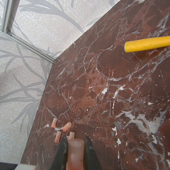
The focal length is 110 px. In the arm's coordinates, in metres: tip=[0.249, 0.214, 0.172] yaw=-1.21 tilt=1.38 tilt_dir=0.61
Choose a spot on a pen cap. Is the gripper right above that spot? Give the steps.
Pen cap: pixel (74, 150)
Going straight down, the gripper lands at: (156, 163)
Offset right in the picture ≈ 0.014 m, after correcting for the viewing angle (in raw pixels, the point is left of the landing spot)
Offset up in the picture ≈ -0.011 m, after correcting for the viewing angle (in raw pixels, the point is above the landing spot)
Picture right, in the arm's axes = (cos(yaw), sin(yaw)) = (cos(-1.21), sin(-1.21)) = (0.353, -0.936)
Picture up, in the arm's axes = (-sin(yaw), cos(yaw)) = (0.936, 0.353)
Move = offset right · picture right + offset up · picture up = 0.014 · (0.353, -0.936) + (-0.011) · (0.936, 0.353) = (-0.005, -0.017) m
Goal = tip + move = (0.249, 0.214) + (-0.005, -0.017) = (0.244, 0.197) m
Distance to move = √((-0.005)² + (-0.017)²) = 0.018 m
Lined up (within 0.02 m)? 0.018 < 0.02, so yes
